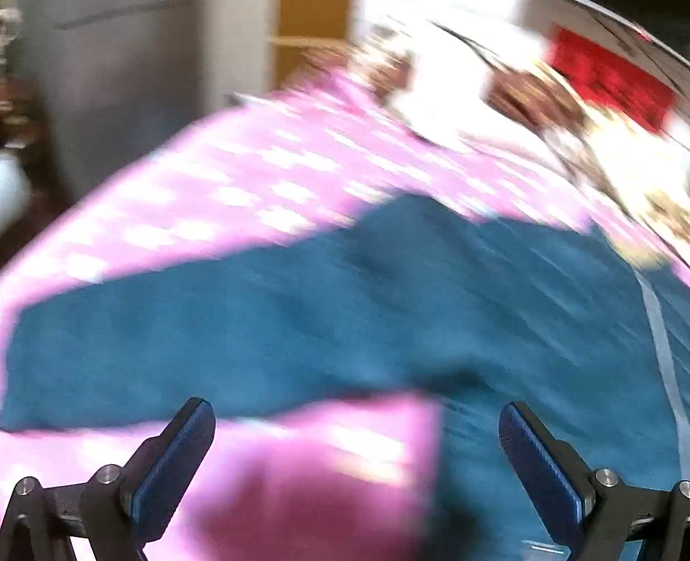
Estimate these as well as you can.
What's the depth of the spot at (431, 170) in this frame? Answer: approximately 0.523 metres
How far does the camera sit from the spot at (243, 237)? Answer: approximately 0.352 metres
Depth of the spot at (642, 357) from the viewer? Answer: approximately 0.247 metres
